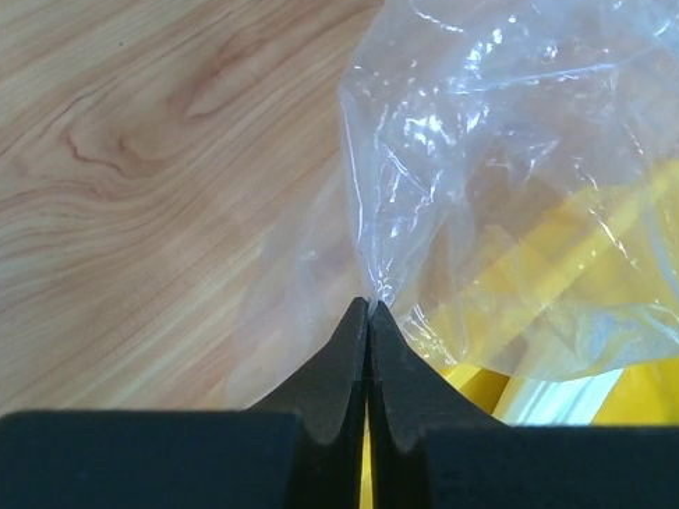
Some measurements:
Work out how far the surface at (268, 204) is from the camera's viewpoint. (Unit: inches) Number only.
9.5
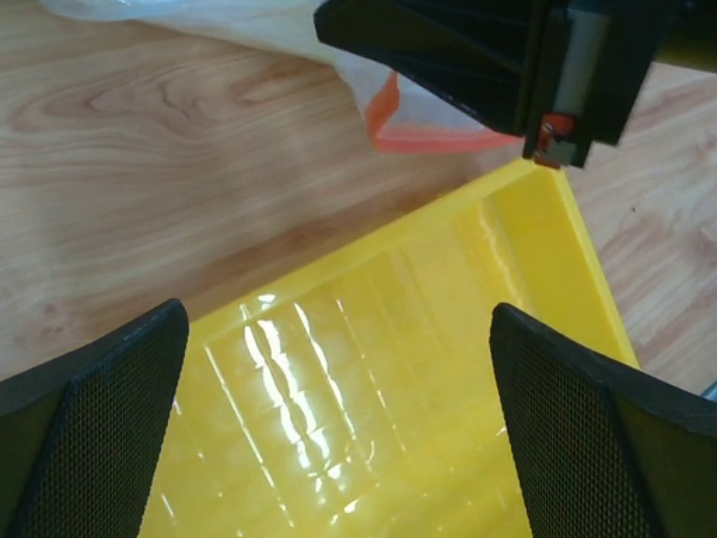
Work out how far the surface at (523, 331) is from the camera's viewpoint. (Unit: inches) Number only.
5.0
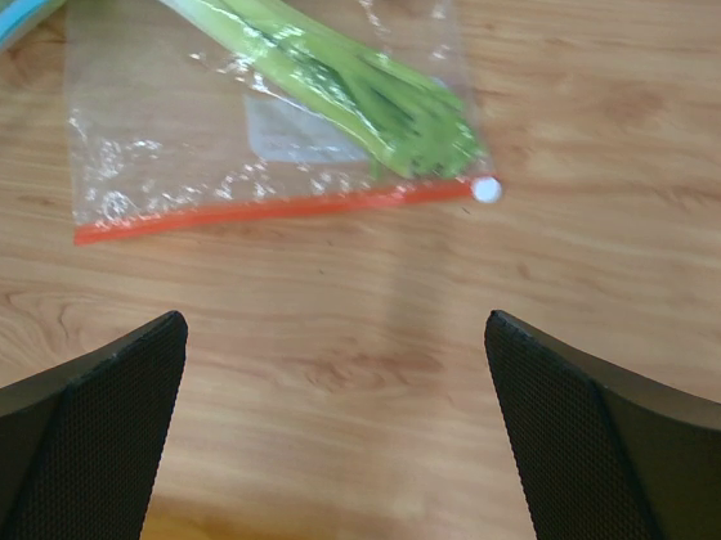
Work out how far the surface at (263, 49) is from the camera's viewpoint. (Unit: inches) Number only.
12.5
